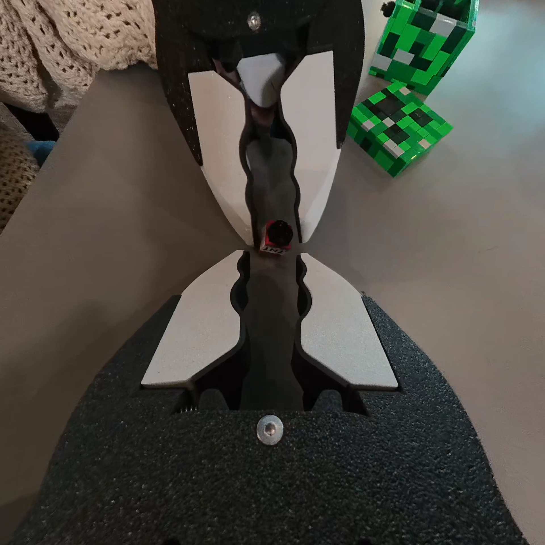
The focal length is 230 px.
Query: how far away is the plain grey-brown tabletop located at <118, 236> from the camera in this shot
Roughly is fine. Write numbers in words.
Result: fifteen centimetres
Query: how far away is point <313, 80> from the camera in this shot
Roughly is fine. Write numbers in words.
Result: eleven centimetres
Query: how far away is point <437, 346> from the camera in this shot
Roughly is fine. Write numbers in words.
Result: fifteen centimetres
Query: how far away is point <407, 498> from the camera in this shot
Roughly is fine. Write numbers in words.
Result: four centimetres
